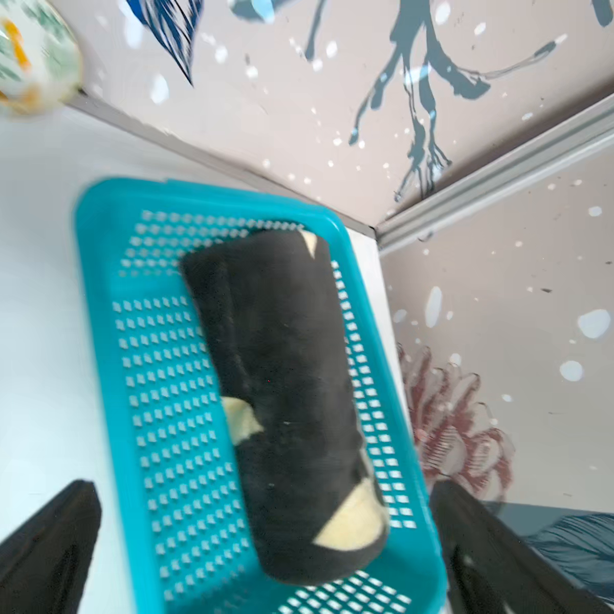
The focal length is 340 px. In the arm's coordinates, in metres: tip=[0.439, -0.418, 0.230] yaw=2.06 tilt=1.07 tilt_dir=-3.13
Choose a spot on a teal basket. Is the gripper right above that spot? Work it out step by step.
Teal basket: pixel (167, 404)
Going straight down, the gripper lands at: (79, 479)
Error right in the image ≈ 0.057 m
Error up in the image ≈ 0.054 m
Image right, in the arm's axes = (cos(yaw), sin(yaw)) = (cos(2.06), sin(2.06)) = (-0.470, 0.883)
Image up, in the arm's axes = (-sin(yaw), cos(yaw)) = (-0.883, -0.470)
Move = error right × image right + error up × image up = 0.057 × (-0.470, 0.883) + 0.054 × (-0.883, -0.470) = (-0.074, 0.025) m
New position = tip + move = (0.439, -0.418) + (-0.074, 0.025) = (0.365, -0.393) m
Distance to move = √((-0.074)² + 0.025²) = 0.078 m
Lined up (within 0.02 m)? 0.078 ≥ 0.02, so no
